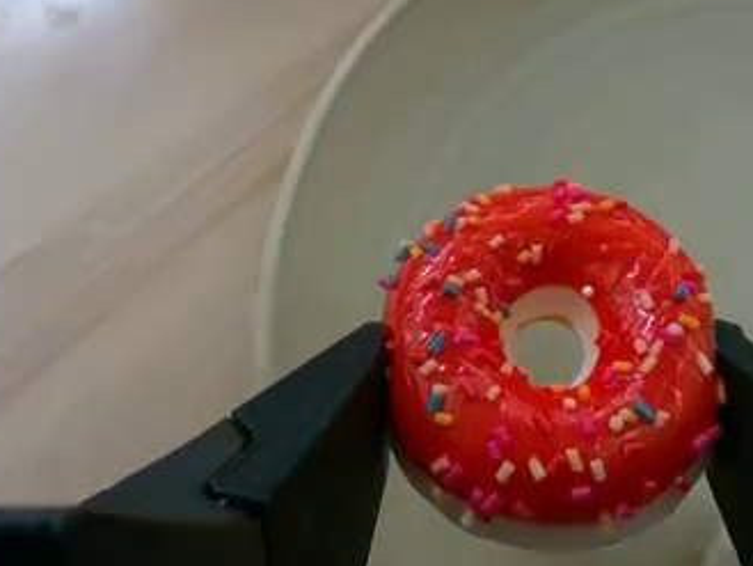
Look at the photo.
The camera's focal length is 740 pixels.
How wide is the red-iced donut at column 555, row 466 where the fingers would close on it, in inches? 1.6 inches
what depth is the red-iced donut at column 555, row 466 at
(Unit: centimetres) 8.3 centimetres
